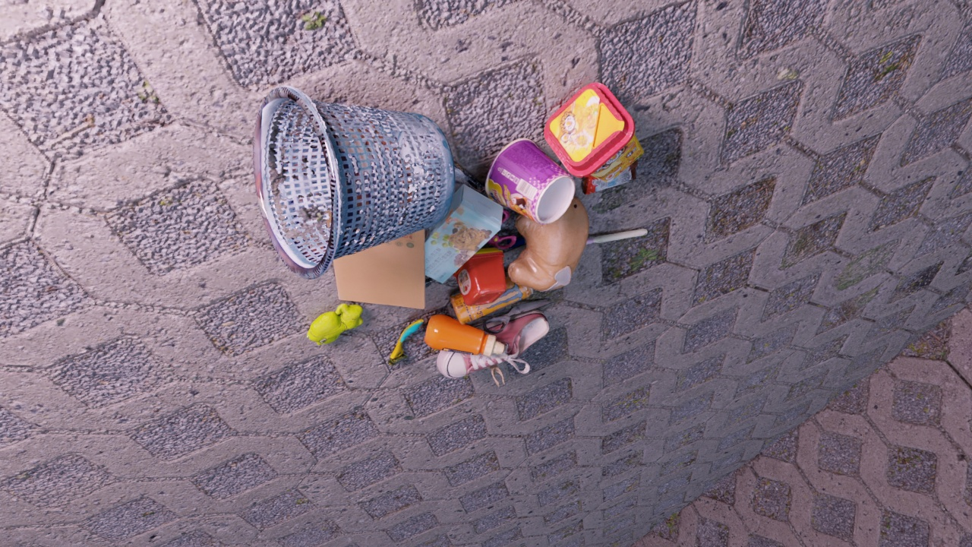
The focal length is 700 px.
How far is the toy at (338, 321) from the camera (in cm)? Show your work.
Opposite edges: (308, 338), (361, 306)
True size ≈ 10.7 cm
Size in pixels = √((361 - 308)² + (338 - 306)²) = 62 px
Distance = focal length · true size / size in pixels = 700 · 10.7 / 62 = 120.8 cm
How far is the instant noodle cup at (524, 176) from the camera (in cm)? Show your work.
Opposite edges: (494, 159), (565, 211)
True size ≈ 13.3 cm
Size in pixels = √((565 - 494)² + (211 - 159)²) = 88 px
Distance = focal length · true size / size in pixels = 700 · 13.3 / 88 = 105.8 cm
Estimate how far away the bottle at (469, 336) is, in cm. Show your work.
Opposite edges: (425, 330), (505, 346)
True size ≈ 15.1 cm
Size in pixels = √((505 - 425)² + (346 - 330)²) = 82 px
Distance = focal length · true size / size in pixels = 700 · 15.1 / 82 = 128.9 cm
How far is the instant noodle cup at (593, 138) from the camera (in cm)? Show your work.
Opposite edges: (568, 99), (625, 169)
True size ≈ 13.5 cm
Size in pixels = √((625 - 568)² + (169 - 99)²) = 90 px
Distance = focal length · true size / size in pixels = 700 · 13.5 / 90 = 105.0 cm
